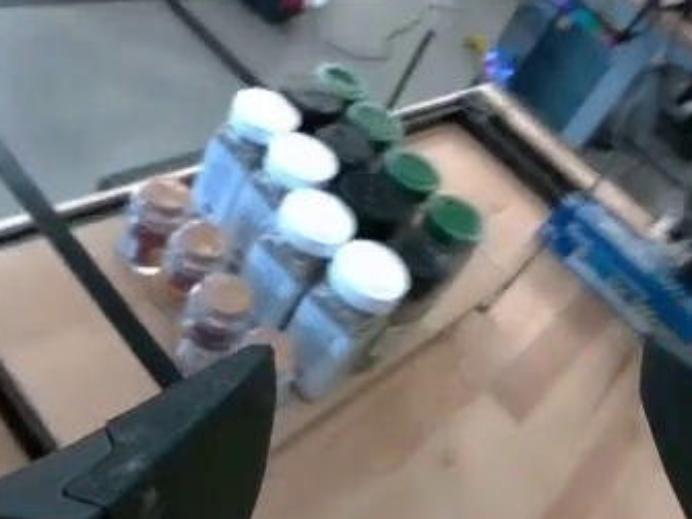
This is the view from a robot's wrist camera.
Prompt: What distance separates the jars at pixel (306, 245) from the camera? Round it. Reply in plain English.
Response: Somewhere near 40 cm.

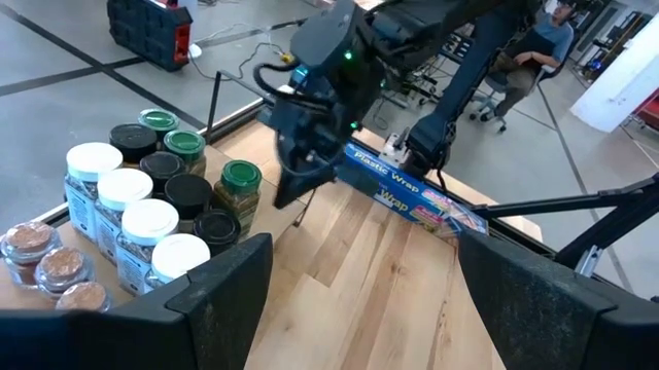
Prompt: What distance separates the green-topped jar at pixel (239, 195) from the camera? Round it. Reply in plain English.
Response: Somewhere near 36 cm.

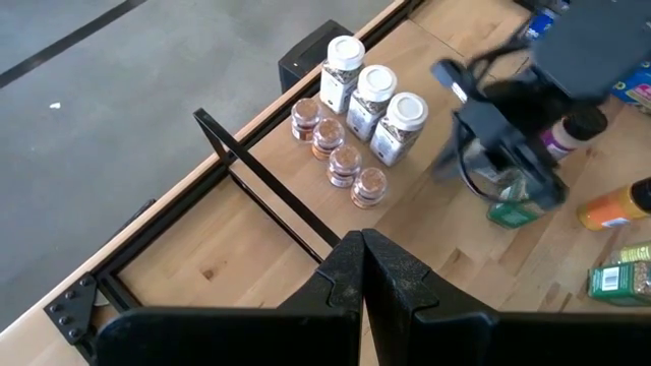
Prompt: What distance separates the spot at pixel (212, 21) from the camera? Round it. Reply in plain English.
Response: Somewhere near 175 cm.

